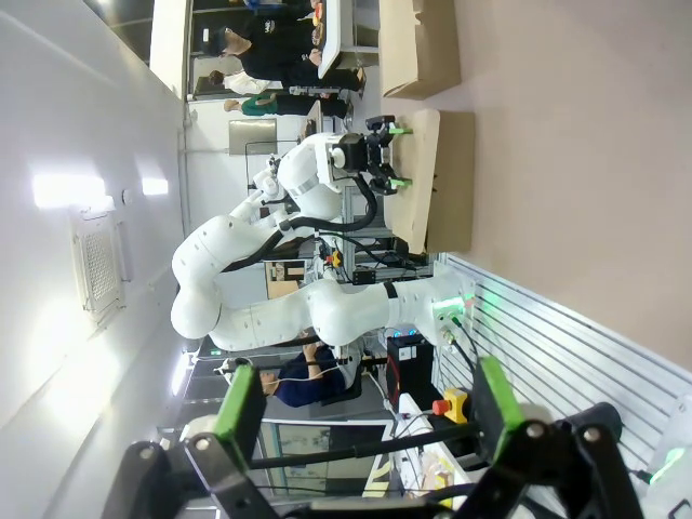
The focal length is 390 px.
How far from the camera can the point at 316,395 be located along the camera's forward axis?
2.797m

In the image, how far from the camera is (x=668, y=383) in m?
0.374

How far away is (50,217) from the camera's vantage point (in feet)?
6.702

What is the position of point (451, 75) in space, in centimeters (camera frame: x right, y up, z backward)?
(18.4, 33.8, -61.1)

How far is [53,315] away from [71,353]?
300 mm

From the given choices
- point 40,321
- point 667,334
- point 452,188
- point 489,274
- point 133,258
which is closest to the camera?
point 667,334

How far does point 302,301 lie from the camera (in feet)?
3.013

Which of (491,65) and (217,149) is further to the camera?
(217,149)

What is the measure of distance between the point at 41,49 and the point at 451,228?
290.8 cm

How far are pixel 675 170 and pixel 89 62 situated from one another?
3.787m

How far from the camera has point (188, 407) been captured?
4.123 m

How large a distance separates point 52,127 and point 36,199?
58.6 cm

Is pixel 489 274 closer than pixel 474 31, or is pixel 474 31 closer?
pixel 474 31

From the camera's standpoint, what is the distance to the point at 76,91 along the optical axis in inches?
92.67

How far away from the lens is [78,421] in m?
1.973

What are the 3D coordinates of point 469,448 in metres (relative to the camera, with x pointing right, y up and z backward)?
(0.322, -0.472, -0.910)

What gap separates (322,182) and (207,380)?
14.492ft

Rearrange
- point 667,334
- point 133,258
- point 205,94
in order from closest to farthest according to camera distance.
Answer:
point 667,334 < point 133,258 < point 205,94

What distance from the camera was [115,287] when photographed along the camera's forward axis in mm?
2970

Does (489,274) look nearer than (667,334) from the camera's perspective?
No

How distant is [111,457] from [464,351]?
2705 mm

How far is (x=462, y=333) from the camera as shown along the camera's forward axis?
953 mm

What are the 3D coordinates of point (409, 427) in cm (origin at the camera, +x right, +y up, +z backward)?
(18.3, -46.7, -106.4)
